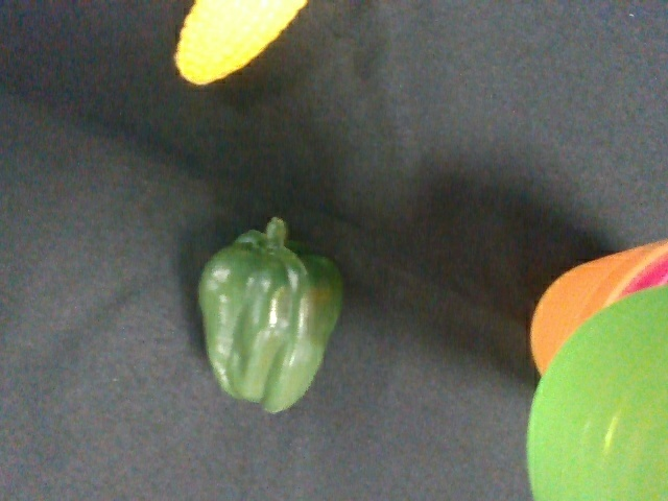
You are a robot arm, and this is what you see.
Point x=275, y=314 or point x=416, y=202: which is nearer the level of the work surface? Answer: point x=416, y=202
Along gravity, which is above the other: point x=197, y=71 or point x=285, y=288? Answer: point x=285, y=288
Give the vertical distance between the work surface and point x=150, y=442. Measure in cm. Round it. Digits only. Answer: 0
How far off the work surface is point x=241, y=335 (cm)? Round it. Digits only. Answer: 4
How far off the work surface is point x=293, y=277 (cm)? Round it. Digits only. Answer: 4
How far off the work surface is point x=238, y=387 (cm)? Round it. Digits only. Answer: 3
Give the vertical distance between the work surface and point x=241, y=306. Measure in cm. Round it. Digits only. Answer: 4
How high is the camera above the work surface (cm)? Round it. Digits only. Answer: 24
